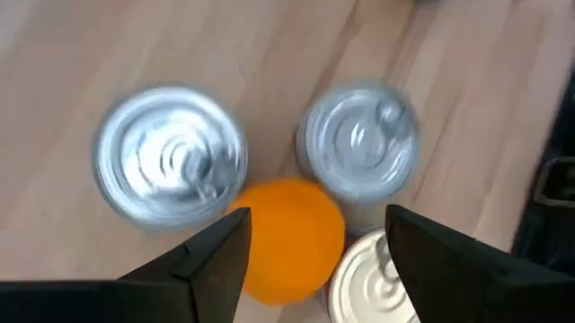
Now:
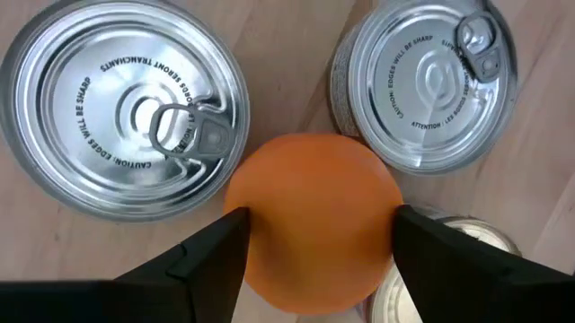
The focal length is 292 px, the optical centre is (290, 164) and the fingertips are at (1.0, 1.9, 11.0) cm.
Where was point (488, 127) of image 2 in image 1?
[405, 169]
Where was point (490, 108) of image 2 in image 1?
[405, 156]
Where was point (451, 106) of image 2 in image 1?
[378, 156]
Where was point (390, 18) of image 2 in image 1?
[332, 104]
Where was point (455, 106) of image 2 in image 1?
[381, 156]
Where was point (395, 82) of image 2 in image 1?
[338, 140]
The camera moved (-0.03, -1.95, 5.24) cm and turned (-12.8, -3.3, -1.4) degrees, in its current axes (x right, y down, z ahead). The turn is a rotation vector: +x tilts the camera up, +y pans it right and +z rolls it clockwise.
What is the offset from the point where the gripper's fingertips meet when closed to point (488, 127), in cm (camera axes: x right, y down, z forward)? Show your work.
In image 1: (405, 169)
Lens distortion: small
With the camera's turn undone = (405, 169) rotated by (12.8, 3.3, 1.4) degrees = (428, 105)
Shift in x = 428 - 488 = -60 px
Pixels from centre = 428 - 290 = 138 px
Depth = (focal length * move right - pixels from centre * move ahead) / shift = (292 * (-0.03) - 138 * 5.24) / (-60) = (-8.76 - 723.12) / (-60) = -731.88 / (-60) = 12.2 cm
Right of the camera = (x - centre x) * depth / focal length = (488 - 290) * 12.2 / 292 = 8.3 cm
Down from the camera = (y - centre y) * depth / focal length = (127 - 164) * 12.2 / 292 = -1.5 cm
Offset = (right, down, depth) - fingertips = (8.3, -1.5, 12.2) - (1.0, 1.9, 11.0) = (7.3, -3.4, 1.2) cm
Would closing now pinch that exact spot? no
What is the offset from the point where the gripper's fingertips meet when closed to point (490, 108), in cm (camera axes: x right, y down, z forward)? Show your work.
In image 1: (405, 156)
Lens distortion: small
With the camera's turn undone = (405, 156) rotated by (12.8, 3.3, 1.4) degrees = (430, 91)
Shift in x = 430 - 490 = -60 px
Pixels from centre = 430 - 290 = 140 px
Depth = (focal length * move right - pixels from centre * move ahead) / shift = (292 * (-0.03) - 140 * 5.24) / (-60) = (-8.76 - 733.6) / (-60) = -742.36 / (-60) = 12.4 cm
Right of the camera ~ 8.7 cm
Down from the camera ~ -2.4 cm
Offset = (right, down, depth) - fingertips = (8.7, -2.4, 12.4) - (1.0, 1.9, 11.0) = (7.7, -4.3, 1.4) cm
Would closing now pinch that exact spot? no
